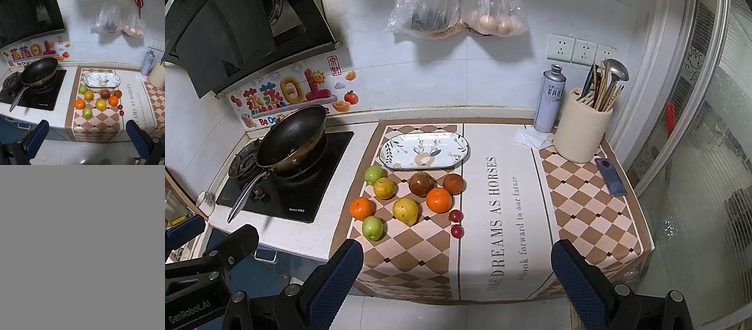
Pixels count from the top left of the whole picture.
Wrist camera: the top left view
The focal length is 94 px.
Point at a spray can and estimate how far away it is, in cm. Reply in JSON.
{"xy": [147, 62], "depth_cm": 64.9}
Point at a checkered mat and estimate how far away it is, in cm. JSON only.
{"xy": [95, 126], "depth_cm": 49.2}
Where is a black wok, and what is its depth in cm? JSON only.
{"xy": [39, 72], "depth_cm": 70.4}
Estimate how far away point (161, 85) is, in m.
0.625
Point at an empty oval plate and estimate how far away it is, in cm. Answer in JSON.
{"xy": [102, 79], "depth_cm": 71.0}
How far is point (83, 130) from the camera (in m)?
0.497
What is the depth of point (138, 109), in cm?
54.2
